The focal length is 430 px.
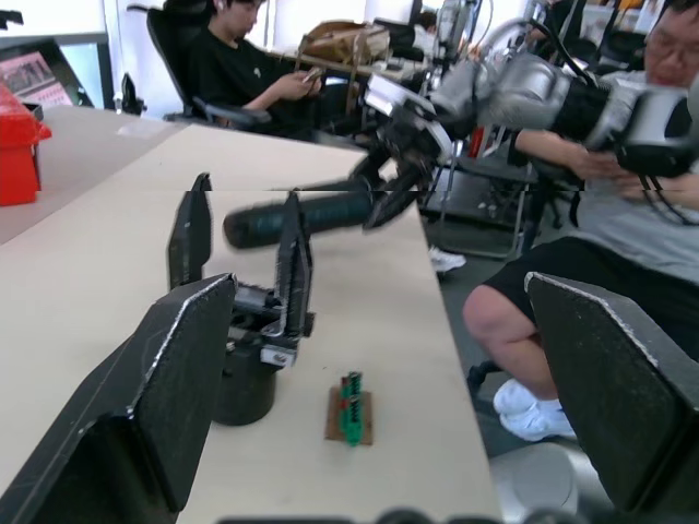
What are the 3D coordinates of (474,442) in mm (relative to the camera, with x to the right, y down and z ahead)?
(78, 114, 268)

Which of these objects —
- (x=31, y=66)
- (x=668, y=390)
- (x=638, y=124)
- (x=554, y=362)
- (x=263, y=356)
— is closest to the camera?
(x=668, y=390)

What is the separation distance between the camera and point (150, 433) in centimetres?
6.1

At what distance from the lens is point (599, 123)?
15.04 inches

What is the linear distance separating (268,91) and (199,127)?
85.0 centimetres

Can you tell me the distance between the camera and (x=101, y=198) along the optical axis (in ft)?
1.580

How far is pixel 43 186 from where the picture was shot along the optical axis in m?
0.486

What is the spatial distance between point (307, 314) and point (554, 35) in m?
0.351

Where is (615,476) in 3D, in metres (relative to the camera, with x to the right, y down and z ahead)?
(0.043, 0.035, 0.070)

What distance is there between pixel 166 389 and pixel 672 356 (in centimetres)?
7.7

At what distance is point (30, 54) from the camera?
889mm

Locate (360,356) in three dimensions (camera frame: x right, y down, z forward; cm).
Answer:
(0.8, 7.1, 32.1)

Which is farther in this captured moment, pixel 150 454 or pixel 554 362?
pixel 554 362

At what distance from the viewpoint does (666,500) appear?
6.1 centimetres

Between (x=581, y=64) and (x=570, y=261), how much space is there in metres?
0.621

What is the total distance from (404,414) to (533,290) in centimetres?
20.4

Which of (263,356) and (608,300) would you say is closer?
(608,300)

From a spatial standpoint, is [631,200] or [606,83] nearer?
[606,83]

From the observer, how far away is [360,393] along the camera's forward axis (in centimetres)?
27.6

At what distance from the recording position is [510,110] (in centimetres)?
38.8

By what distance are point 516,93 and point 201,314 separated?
1.258ft

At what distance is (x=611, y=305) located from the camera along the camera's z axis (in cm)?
7.4

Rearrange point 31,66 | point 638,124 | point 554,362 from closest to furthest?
point 554,362
point 638,124
point 31,66
